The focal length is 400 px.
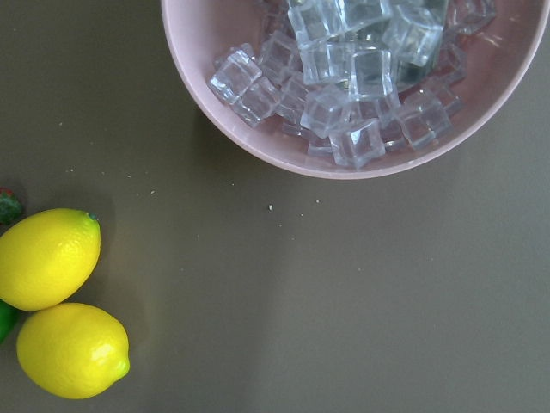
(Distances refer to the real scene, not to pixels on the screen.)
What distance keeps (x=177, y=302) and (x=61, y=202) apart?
0.132m

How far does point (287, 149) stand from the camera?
10.18 inches

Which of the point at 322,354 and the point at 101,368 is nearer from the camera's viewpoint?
the point at 101,368

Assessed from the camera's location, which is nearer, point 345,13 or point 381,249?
point 345,13

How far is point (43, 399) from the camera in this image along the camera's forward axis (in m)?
0.357

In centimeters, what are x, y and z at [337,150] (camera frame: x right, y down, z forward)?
(3.6, -3.3, 23.5)

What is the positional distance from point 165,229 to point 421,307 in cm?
21.4

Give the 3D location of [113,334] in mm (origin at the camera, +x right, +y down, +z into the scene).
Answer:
(-125, 99, 305)

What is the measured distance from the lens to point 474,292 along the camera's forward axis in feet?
0.990

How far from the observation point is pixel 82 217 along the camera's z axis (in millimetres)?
306

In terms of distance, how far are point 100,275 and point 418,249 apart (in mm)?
264

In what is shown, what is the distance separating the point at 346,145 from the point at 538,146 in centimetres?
16.2

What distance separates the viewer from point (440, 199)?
0.985 feet

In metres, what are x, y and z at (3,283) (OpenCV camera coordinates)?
(-0.196, 0.056, 0.284)

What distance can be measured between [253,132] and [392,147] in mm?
85

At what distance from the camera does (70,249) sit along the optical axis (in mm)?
293

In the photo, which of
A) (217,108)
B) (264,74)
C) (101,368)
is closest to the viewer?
(217,108)

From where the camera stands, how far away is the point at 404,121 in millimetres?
230

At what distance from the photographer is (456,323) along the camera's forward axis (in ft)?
1.001

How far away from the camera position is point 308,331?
0.321 m

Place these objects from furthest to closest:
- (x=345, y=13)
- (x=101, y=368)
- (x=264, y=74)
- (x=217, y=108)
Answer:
(x=101, y=368) → (x=264, y=74) → (x=217, y=108) → (x=345, y=13)

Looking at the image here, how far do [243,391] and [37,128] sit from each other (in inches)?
11.16

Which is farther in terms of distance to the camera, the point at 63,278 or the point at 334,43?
the point at 63,278
